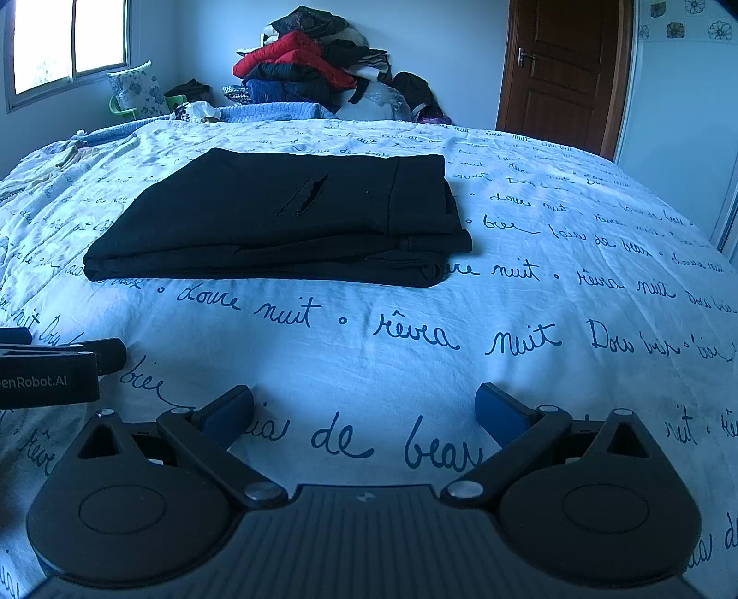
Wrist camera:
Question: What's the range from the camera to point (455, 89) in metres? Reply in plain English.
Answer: Around 1.92 metres.

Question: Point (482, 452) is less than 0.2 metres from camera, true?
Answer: yes

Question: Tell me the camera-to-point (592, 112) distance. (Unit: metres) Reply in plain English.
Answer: Maybe 1.67 metres.

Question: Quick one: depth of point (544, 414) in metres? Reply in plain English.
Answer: 0.09 metres, roughly.

